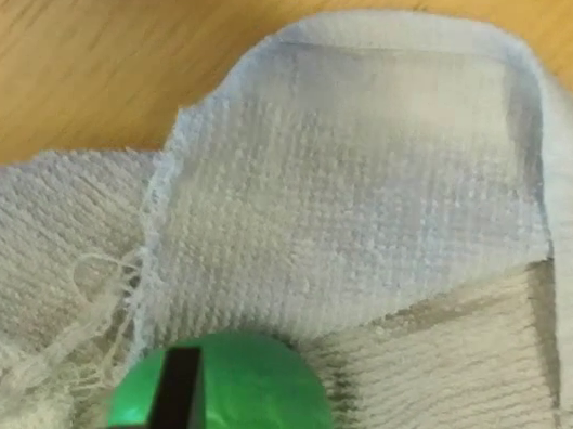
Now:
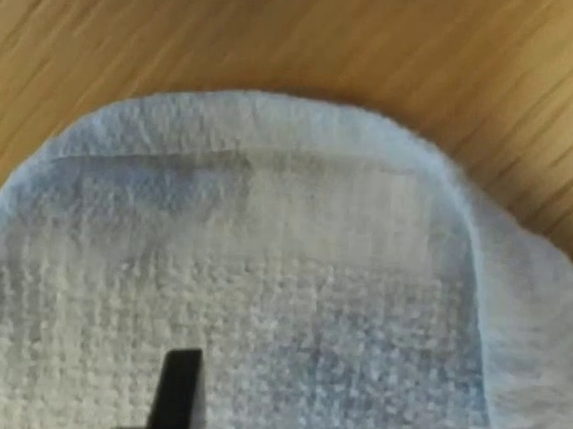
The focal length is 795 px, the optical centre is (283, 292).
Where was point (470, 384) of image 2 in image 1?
[533, 200]
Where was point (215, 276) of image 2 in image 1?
[370, 127]
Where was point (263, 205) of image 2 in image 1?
[404, 83]
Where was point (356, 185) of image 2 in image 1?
[464, 73]
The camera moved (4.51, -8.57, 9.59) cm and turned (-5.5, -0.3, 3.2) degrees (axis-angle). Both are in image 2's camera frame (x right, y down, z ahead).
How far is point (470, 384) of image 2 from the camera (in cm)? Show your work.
Same point in image 1: (533, 200)
Lens distortion: small
Corrected for the turn = (533, 200) rotated by (5.5, 0.3, -3.2) degrees = (534, 107)
Shift in y = 107 - 384 = -277 px
Pixels from centre = 107 - 292 = -185 px
Depth = (focal length · move down - pixels from centre · move ahead) / shift = (795 · (-8.57) - (-185) · 9.59) / (-277) = (-6813.15 - (-1774.15)) / (-277) = -5039 / (-277) = 18.2 cm
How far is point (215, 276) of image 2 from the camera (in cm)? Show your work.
Same point in image 1: (370, 127)
Lens distortion: small
Corrected for the turn = (370, 127) rotated by (5.5, 0.3, -3.2) degrees = (365, 41)
Shift in y = 41 - 276 = -235 px
Pixels from centre = 41 - 292 = -251 px
Depth = (focal length · move down - pixels from centre · move ahead) / shift = (795 · (-8.57) - (-251) · 9.59) / (-235) = (-6813.15 - (-2407.09)) / (-235) = -4406.06 / (-235) = 18.7 cm
